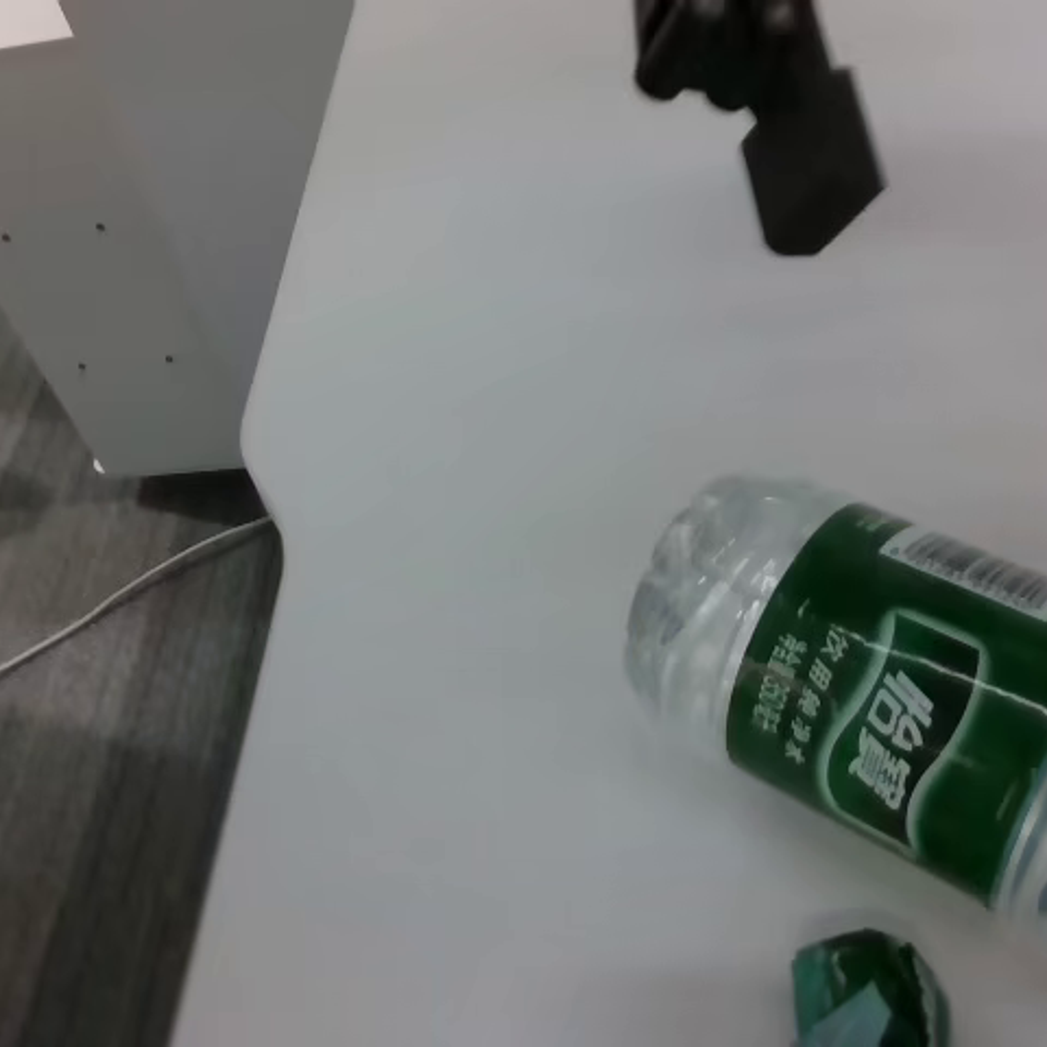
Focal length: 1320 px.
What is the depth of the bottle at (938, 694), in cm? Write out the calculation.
True size ≈ 5.5 cm
Edge pixels: (861, 830), (1013, 563)
Apparent size = √((1013 - 861)² + (830 - 563)²) = 307 px
Distance = focal length × true size / apparent size = 1320 × 5.5 / 307 = 23.6 cm
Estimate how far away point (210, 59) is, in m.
0.787
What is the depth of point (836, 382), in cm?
36.0
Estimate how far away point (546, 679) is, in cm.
31.2
